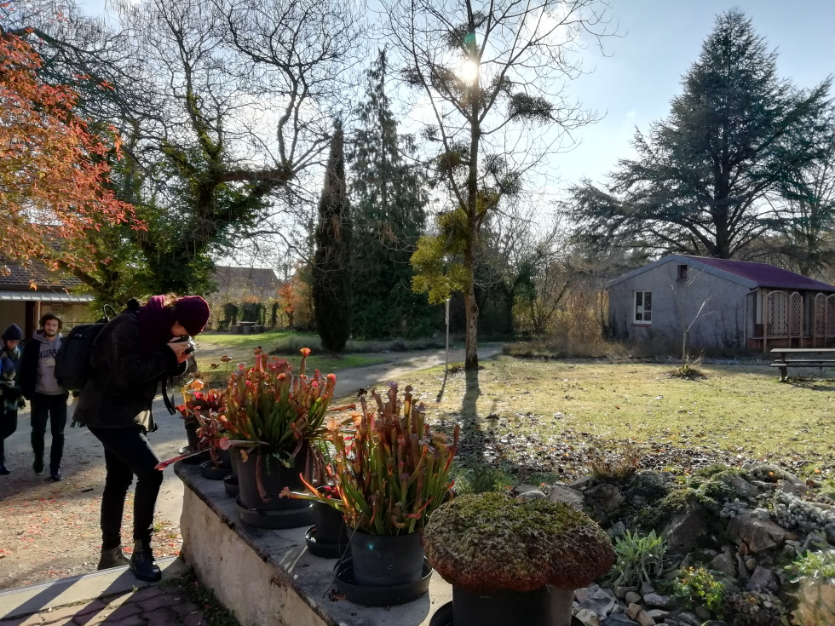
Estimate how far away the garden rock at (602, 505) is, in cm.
395.9
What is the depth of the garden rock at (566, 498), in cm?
402.0
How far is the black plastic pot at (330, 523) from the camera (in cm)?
243.2
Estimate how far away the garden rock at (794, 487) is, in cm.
397.0
